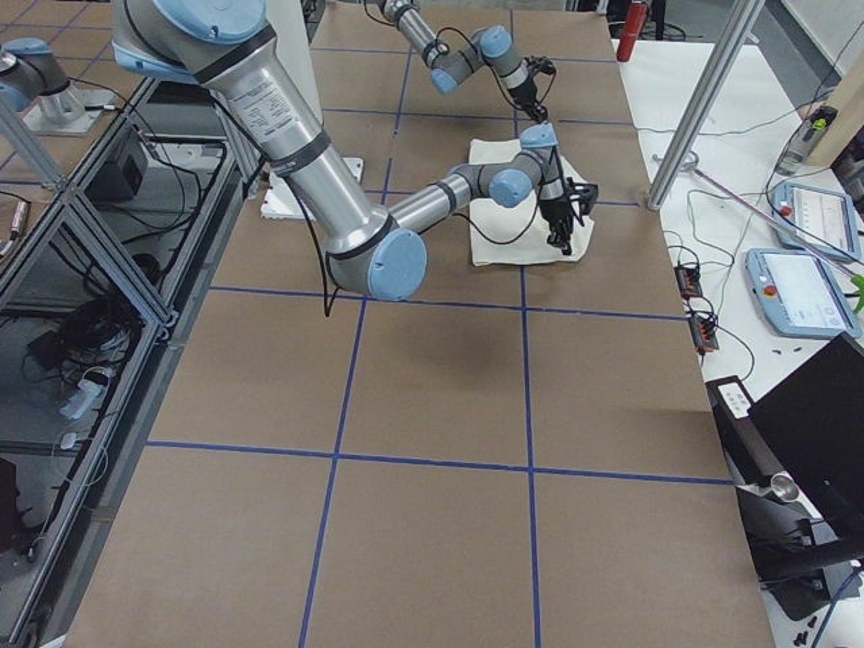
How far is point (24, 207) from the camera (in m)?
1.471
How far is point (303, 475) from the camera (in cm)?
100.4
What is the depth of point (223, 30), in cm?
54.6
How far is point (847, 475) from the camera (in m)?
0.838
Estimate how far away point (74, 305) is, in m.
2.124
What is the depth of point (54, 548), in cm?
160.4
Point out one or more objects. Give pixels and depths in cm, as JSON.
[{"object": "aluminium frame post", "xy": [739, 24], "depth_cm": 101.6}, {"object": "aluminium frame equipment rack", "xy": [107, 272], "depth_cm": 181.7}, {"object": "red cylinder bottle", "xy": [635, 22], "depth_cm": 198.3}]
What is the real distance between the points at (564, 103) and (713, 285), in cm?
82.4
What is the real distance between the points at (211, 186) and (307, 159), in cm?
219.1
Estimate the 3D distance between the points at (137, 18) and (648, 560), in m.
1.138
